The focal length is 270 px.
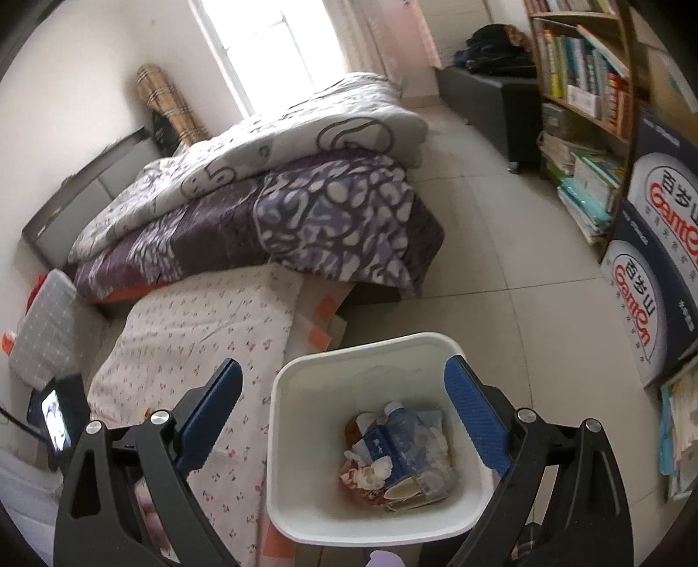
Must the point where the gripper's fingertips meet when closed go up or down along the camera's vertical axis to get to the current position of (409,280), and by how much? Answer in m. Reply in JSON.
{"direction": "up", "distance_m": 0.051}

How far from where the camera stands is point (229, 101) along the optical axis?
1.996m

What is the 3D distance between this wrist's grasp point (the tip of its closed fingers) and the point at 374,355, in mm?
190

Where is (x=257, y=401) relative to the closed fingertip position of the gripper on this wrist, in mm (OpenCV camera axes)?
(-107, 101, 169)

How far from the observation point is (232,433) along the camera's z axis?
0.278 meters

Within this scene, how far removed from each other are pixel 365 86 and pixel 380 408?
1269 mm

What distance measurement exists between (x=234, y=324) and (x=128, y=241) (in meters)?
0.757

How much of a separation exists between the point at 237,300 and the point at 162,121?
2.506m

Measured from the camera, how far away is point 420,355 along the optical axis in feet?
1.003

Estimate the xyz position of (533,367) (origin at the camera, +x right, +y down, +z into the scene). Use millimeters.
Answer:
(395, 162, 439)

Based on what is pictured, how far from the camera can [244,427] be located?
0.279 meters

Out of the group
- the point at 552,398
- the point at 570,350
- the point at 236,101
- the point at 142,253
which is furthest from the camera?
the point at 236,101

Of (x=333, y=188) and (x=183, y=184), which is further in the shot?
(x=183, y=184)

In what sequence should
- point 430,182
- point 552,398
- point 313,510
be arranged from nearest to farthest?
point 313,510 < point 552,398 < point 430,182

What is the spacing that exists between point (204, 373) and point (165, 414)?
33.5 centimetres

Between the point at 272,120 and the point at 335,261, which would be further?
the point at 272,120

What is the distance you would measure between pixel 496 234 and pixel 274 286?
0.650m

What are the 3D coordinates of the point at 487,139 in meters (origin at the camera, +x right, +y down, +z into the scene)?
(0.690, -0.713, 1.006)

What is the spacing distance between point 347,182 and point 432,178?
756mm

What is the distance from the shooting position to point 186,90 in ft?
6.005

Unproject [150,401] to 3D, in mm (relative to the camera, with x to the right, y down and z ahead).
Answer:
(-335, 195, 349)

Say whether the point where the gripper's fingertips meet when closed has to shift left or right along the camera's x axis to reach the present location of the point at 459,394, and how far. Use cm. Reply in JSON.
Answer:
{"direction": "right", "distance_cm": 4.5}

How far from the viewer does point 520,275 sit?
58.8cm

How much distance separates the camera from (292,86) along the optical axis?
1.932 metres

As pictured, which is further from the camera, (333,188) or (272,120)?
(272,120)

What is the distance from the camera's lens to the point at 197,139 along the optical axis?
83.40 inches

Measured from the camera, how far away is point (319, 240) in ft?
1.489
